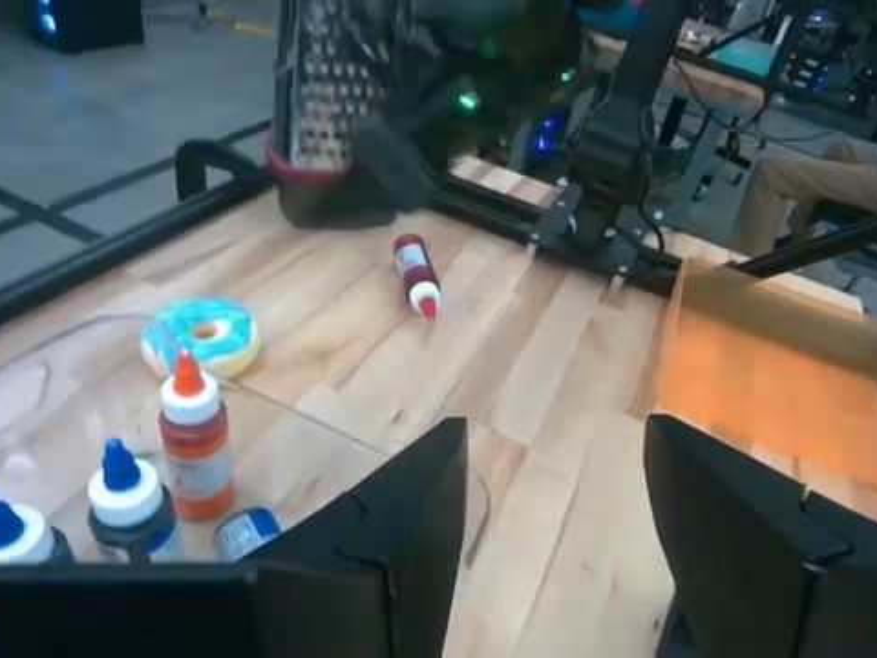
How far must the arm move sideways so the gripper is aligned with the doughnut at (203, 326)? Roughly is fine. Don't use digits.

twenty-five centimetres left

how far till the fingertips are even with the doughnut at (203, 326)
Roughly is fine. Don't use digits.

thirty-four centimetres

